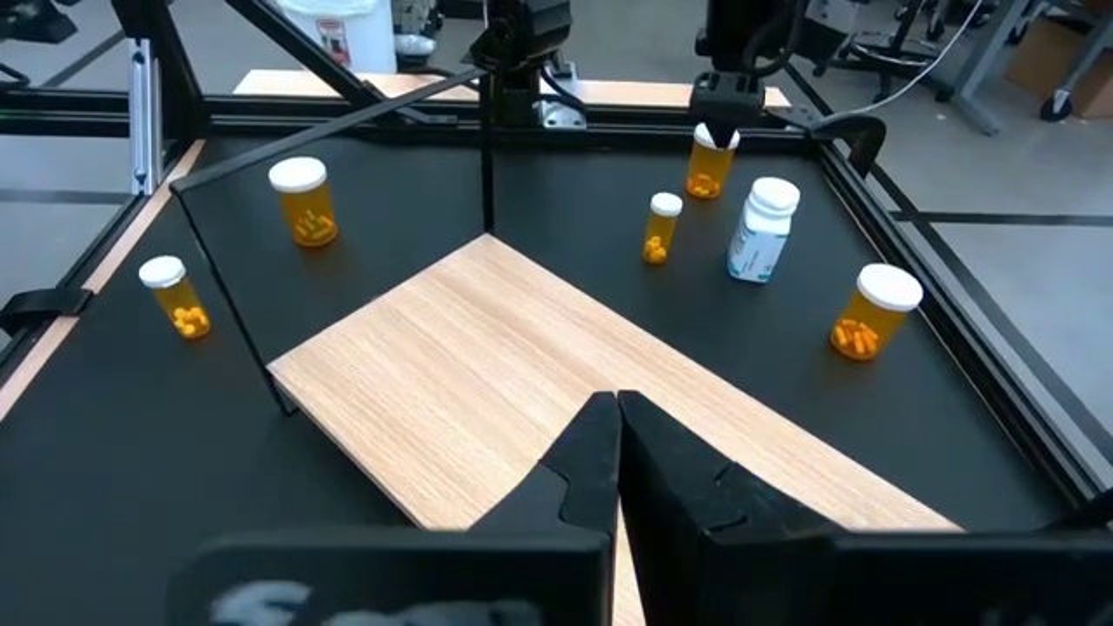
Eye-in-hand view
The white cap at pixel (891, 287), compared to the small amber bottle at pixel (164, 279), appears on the right side in the image.
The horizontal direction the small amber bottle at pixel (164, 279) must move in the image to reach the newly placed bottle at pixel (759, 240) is right.
